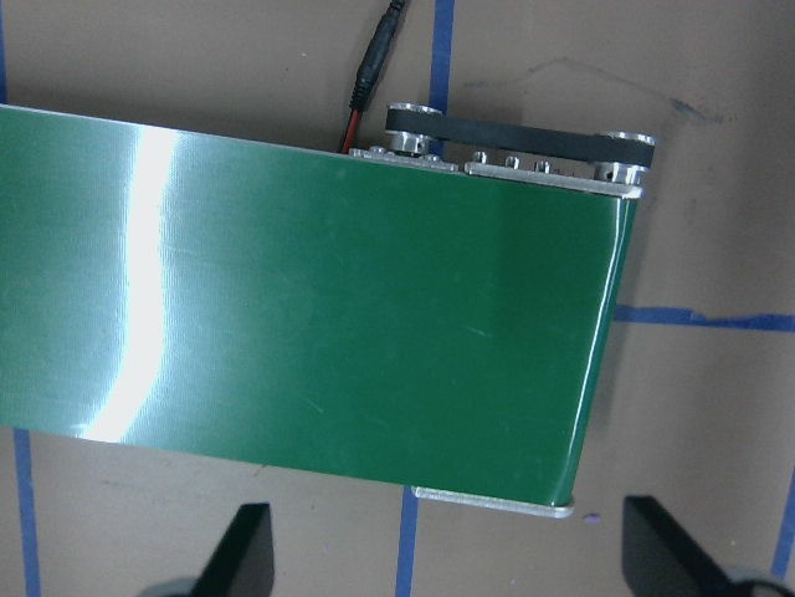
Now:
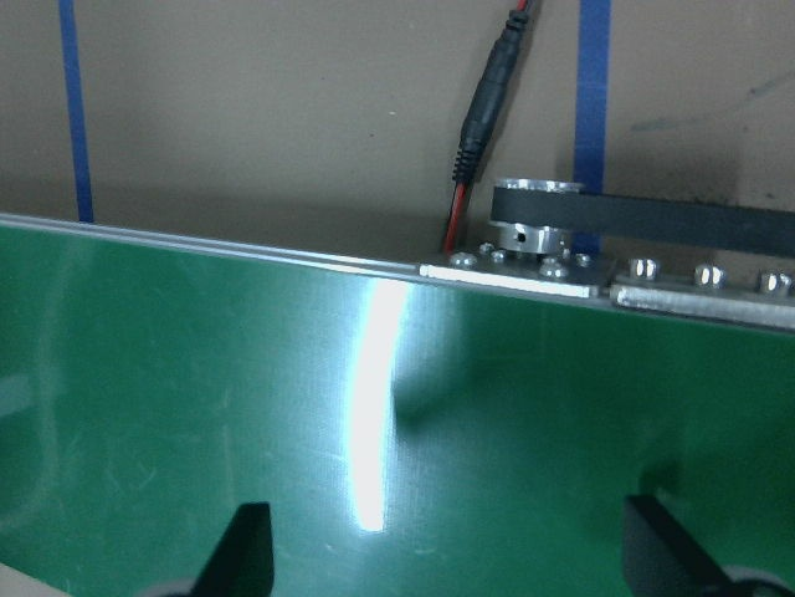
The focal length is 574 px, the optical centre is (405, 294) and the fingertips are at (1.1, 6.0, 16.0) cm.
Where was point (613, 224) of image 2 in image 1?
[461, 134]
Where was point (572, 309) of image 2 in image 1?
[444, 175]
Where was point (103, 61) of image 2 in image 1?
out of view
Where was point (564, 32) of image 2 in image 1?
[425, 17]
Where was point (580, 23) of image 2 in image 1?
[435, 12]
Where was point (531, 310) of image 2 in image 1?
[422, 177]
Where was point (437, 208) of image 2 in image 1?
[336, 126]
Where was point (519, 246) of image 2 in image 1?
[404, 147]
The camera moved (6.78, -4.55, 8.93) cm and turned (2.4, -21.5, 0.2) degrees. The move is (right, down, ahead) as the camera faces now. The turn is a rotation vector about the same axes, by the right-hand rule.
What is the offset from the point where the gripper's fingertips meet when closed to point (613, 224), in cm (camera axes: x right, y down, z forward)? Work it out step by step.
Same point in image 1: (461, 134)
Lens distortion: small
With the camera's turn undone = (461, 134) rotated by (-2.4, 21.5, -0.2) degrees = (696, 142)
Disparity in x = 696 − 613 = 83 px
Pixels from centre = 696 − 405 = 291 px
Depth = (focal length × move right − pixels from centre × move ahead) / disparity = (574 × 6.78 − 291 × 8.93) / 83 = (3891.72 − 2598.63) / 83 = 1293.09 / 83 = 15.6 cm
Right of the camera = (x − centre x) × depth / focal length = (613 − 405) × 15.6 / 574 = 5.7 cm
Down from the camera = (y − centre y) × depth / focal length = (224 − 294) × 15.6 / 574 = -1.9 cm
From the fingertips = (right, down, depth) − fingertips = (5.7, -1.9, 15.6) − (1.1, 6.0, 16.0) = (4.6, -7.9, -0.4) cm
Would closing now pinch that exact spot? no
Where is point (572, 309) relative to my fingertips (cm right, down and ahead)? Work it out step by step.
Same point in image 1: (444, 175)
Lens distortion: small
With the camera's turn undone = (444, 175) rotated by (-2.4, 21.5, -0.2) degrees = (676, 189)
Disparity in y = 189 − 309 = -120 px
Pixels from centre = 189 − 294 = -105 px
Depth = (focal length × move down − pixels from centre × move ahead) / disparity = (574 × (-4.55) − (-105) × 8.93) / (-120) = (-2611.7 − (-937.65)) / (-120) = -1674.05 / (-120) = 14.0 cm
Right of the camera = (x − centre x) × depth / focal length = (572 − 405) × 14.0 / 574 = 4.1 cm
Down from the camera = (y − centre y) × depth / focal length = (309 − 294) × 14.0 / 574 = 0.4 cm
From the fingertips = (right, down, depth) − fingertips = (4.1, 0.4, 14.0) − (1.1, 6.0, 16.0) = (3.0, -5.6, -2.0) cm
Would closing now pinch that exact spot? no
